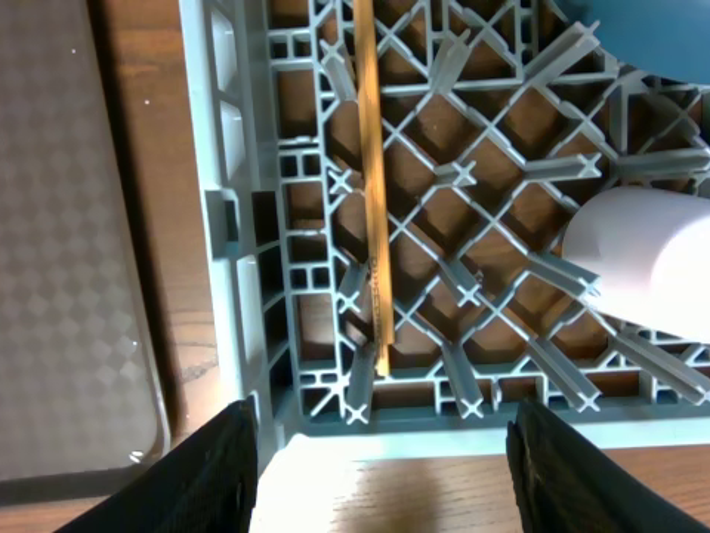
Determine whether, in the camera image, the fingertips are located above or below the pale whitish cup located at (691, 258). below
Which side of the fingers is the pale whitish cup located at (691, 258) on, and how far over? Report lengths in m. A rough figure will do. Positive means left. -0.13
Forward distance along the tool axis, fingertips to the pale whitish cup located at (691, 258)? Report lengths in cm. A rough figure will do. 10
